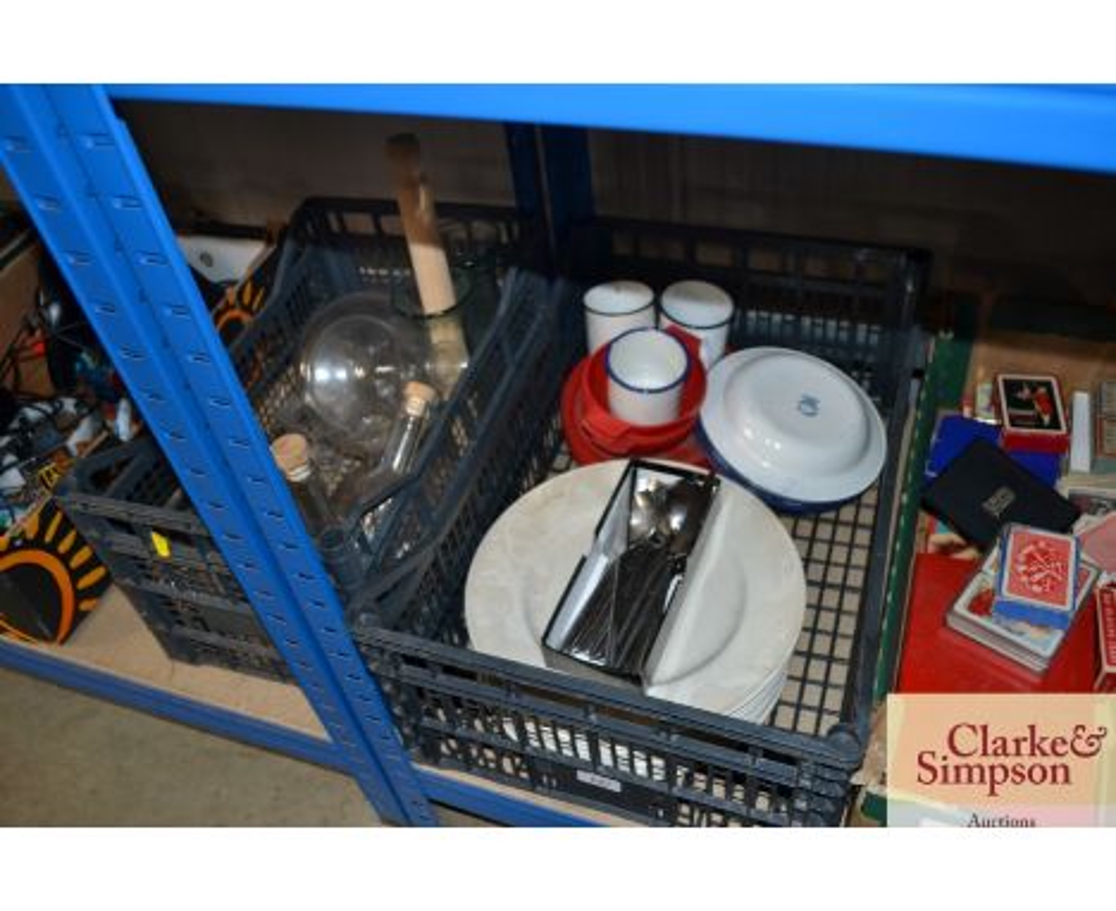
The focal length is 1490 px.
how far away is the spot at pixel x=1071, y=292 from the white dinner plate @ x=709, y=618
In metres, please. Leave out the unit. 0.51
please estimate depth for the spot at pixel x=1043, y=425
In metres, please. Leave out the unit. 1.36
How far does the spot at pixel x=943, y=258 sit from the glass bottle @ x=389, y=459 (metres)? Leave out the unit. 0.58
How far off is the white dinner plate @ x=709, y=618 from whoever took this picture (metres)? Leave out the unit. 1.22
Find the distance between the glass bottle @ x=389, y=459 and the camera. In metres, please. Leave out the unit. 1.27
